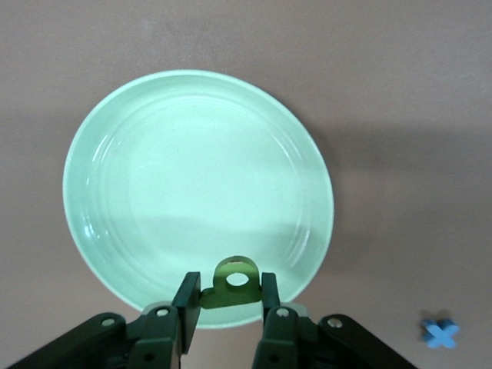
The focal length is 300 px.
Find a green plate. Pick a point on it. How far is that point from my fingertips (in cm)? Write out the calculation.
Where the fingertips would meet: pixel (229, 300), depth ≈ 16.4 cm
Green plate: pixel (194, 172), depth ≈ 23.0 cm
Forward = object depth - fingertip depth = 23.0 - 16.4 = 6.6 cm
Right of the fingertips ≈ -3.2 cm
Down from the fingertips ≈ -7.4 cm
Distance = √(forward² + right² + down²) = √(6.6² + (-3.2)² + (-7.4)²) = 10.4 cm
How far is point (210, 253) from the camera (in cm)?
24.9
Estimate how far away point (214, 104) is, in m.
0.212
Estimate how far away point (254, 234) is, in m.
0.240
